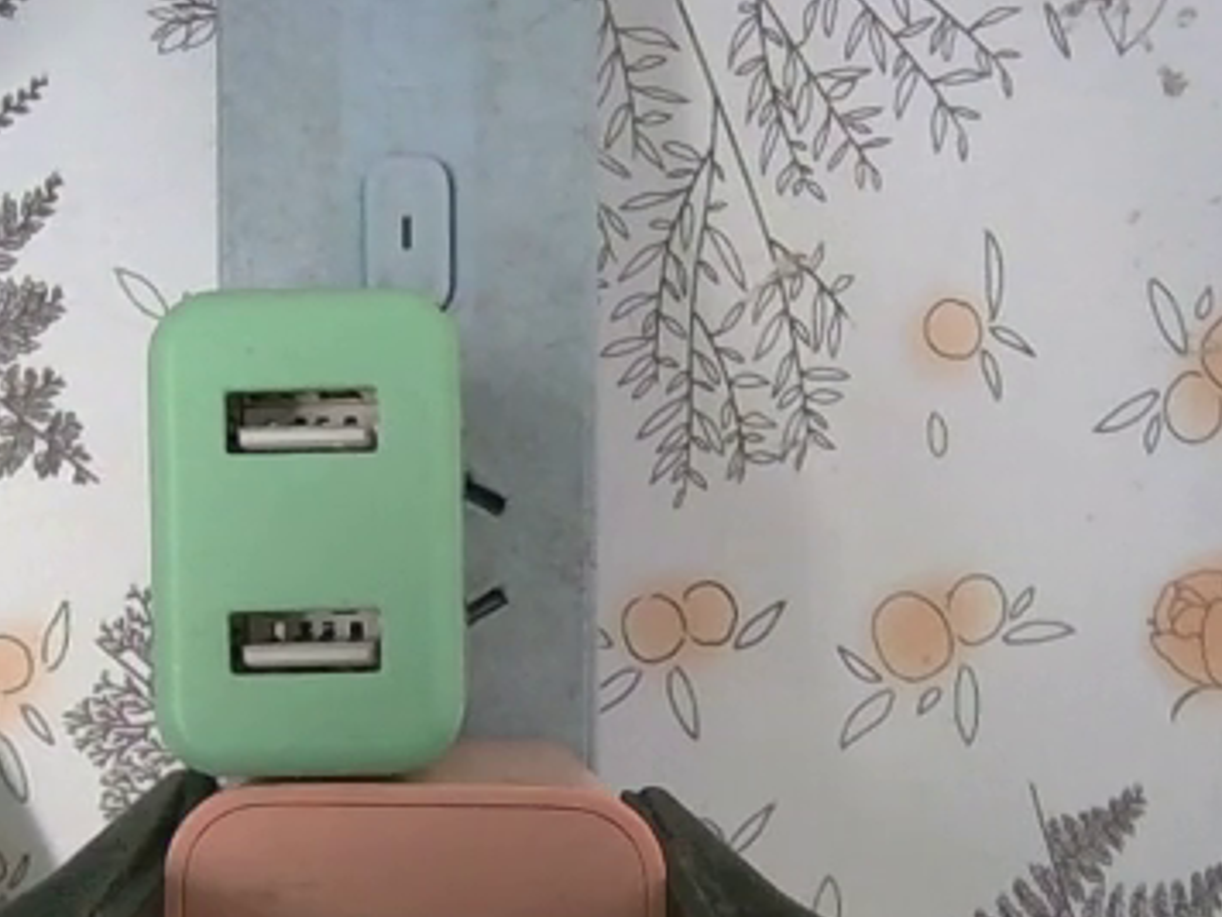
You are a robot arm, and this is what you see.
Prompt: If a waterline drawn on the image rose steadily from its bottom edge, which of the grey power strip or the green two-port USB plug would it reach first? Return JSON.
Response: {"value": "the green two-port USB plug"}

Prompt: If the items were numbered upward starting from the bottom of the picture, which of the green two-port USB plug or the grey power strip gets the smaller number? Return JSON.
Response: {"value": "the green two-port USB plug"}

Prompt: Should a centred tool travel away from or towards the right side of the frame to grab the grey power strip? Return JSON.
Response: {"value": "away from"}

